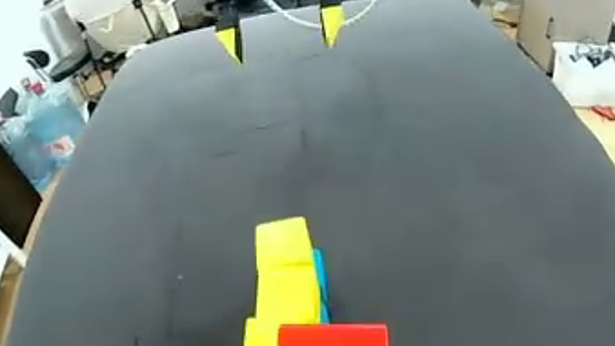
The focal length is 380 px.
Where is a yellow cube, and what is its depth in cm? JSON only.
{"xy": [282, 239], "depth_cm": 21.9}
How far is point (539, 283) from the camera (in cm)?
27.5
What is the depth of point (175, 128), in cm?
45.6
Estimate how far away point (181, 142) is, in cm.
43.5
